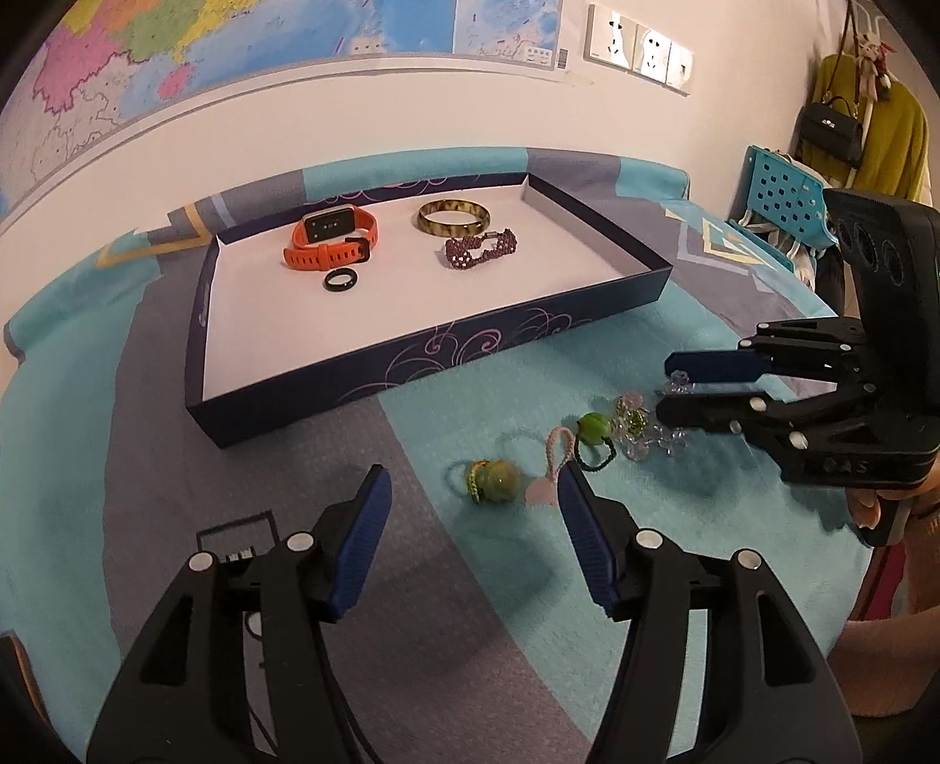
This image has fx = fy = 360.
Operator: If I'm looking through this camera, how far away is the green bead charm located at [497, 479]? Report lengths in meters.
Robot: ~0.134 meters
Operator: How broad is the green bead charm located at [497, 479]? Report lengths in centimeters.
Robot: ~2.3 centimeters
